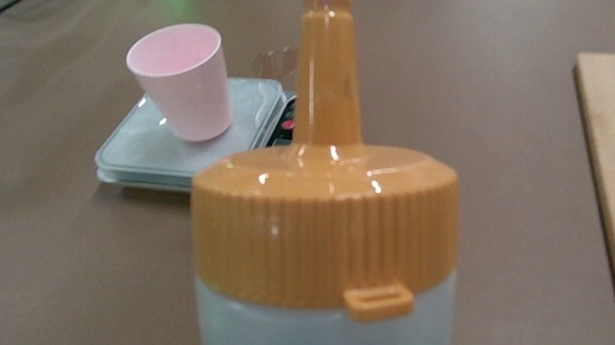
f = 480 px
If I poke the pink cup on its left side, will it slide toward the centre of the photo? Format: JSON
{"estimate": "yes"}
To wedge a folded napkin into the gap between the pink cup and the bottle at 328,230, which side of the pink cup should it go against, from the camera's view: right or left? Format: JSON
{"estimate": "right"}
